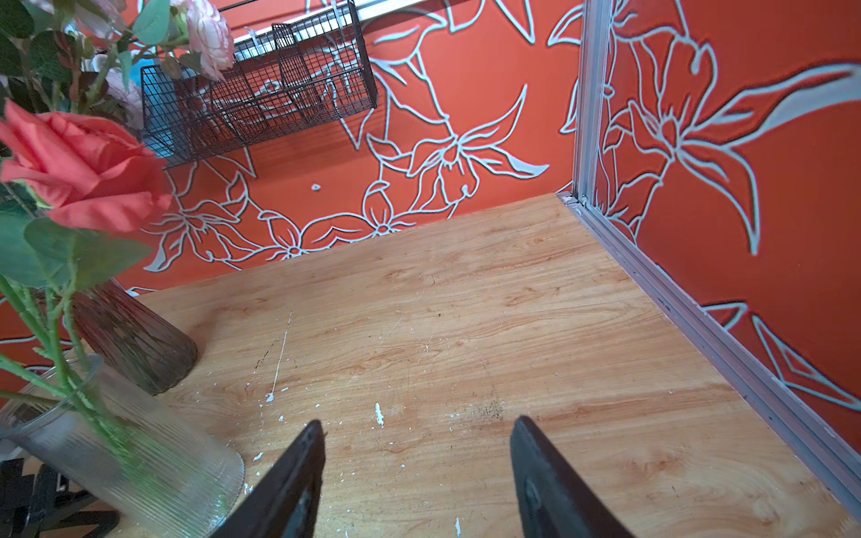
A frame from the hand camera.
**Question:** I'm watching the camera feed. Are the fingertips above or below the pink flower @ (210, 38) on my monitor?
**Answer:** below

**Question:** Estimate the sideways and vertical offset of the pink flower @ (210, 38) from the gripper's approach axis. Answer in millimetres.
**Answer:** left by 208 mm, up by 138 mm

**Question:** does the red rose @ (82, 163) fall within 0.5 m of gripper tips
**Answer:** yes

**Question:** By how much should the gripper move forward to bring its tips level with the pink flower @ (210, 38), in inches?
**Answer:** roughly 12.1 in

